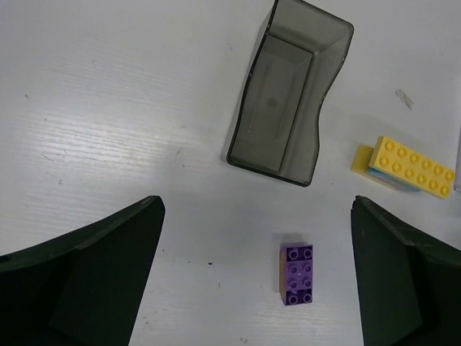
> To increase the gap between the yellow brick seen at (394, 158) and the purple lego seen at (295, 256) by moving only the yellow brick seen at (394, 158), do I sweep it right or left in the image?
Right.
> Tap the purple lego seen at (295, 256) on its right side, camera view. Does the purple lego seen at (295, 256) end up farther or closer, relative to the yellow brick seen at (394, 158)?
Farther.
